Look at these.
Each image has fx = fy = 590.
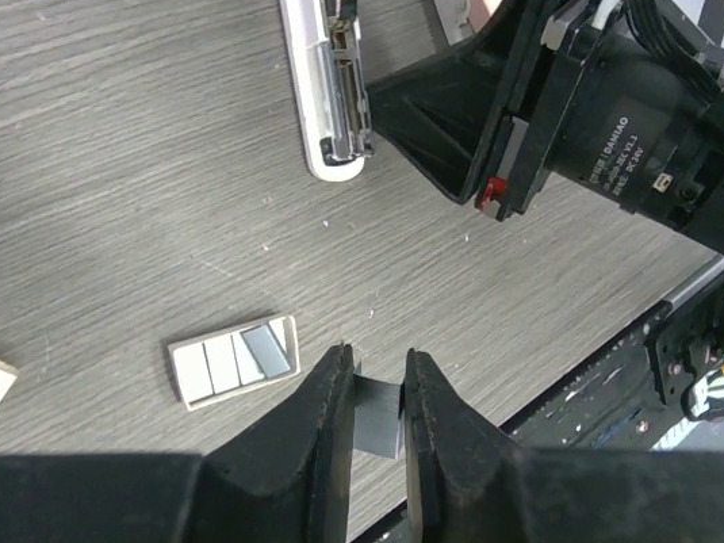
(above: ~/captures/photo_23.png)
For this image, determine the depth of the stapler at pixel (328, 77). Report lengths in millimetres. ~277 mm
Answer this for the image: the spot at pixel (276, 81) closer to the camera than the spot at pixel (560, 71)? no
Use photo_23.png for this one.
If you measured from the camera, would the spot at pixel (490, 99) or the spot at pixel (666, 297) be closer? the spot at pixel (490, 99)
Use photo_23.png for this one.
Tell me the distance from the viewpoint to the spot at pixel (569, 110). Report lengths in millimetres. ~205 mm
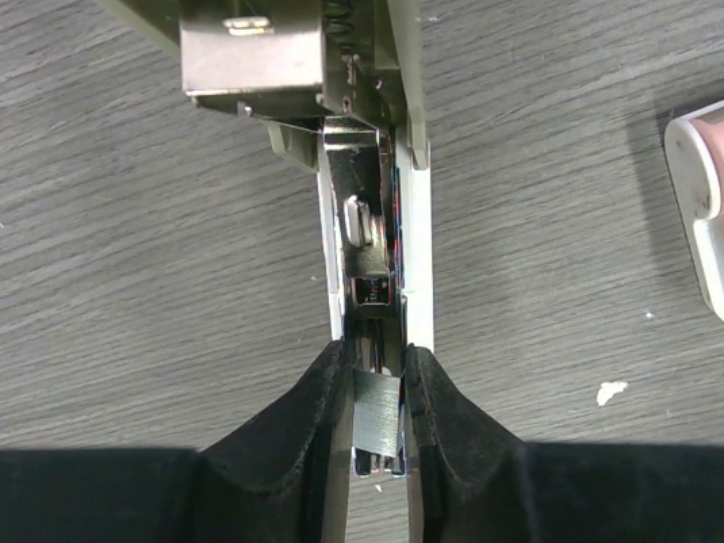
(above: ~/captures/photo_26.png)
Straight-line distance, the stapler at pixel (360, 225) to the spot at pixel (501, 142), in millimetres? ~49 mm
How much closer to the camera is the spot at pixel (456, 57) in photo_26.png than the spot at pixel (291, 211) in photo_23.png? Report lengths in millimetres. 141 mm
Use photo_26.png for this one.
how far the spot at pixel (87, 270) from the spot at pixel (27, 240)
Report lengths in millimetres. ~20 mm
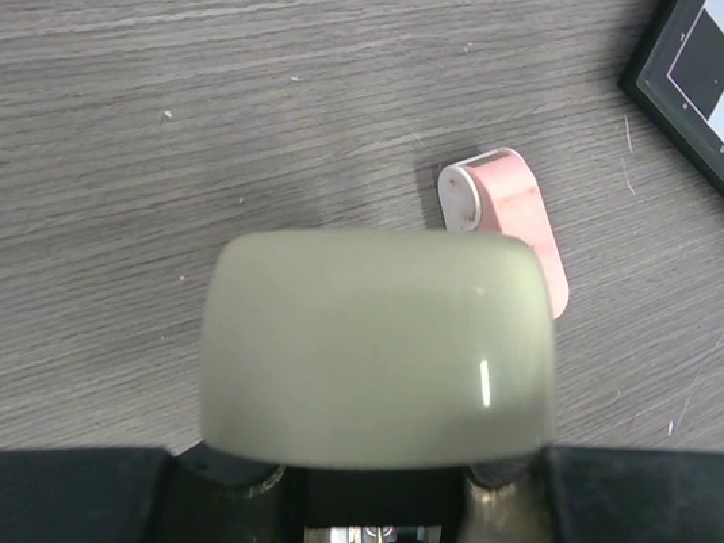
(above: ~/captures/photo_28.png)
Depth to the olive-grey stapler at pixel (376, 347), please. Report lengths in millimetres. ~83 mm
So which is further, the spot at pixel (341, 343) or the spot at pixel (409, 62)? the spot at pixel (409, 62)
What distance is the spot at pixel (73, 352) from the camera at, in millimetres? ~188 mm
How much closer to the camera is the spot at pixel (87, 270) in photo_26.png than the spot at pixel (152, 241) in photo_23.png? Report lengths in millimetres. 76 mm
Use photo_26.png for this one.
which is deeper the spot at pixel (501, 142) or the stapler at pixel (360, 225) the spot at pixel (501, 142)
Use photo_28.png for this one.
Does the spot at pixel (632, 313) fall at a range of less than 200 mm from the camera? no
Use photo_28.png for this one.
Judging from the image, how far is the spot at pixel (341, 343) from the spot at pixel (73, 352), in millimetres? ~138 mm
